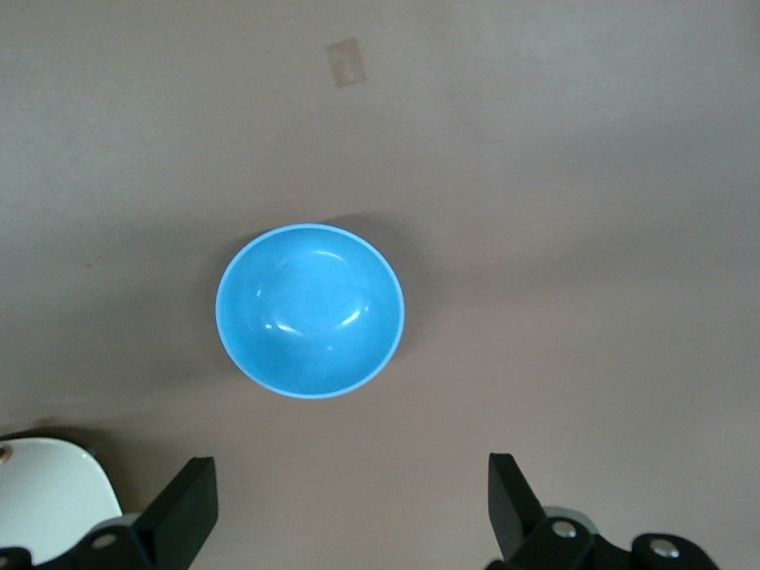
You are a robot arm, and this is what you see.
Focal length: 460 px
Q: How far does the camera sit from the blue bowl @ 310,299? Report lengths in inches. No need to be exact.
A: ~15 inches.
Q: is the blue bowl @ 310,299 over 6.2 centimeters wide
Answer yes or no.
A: Yes.
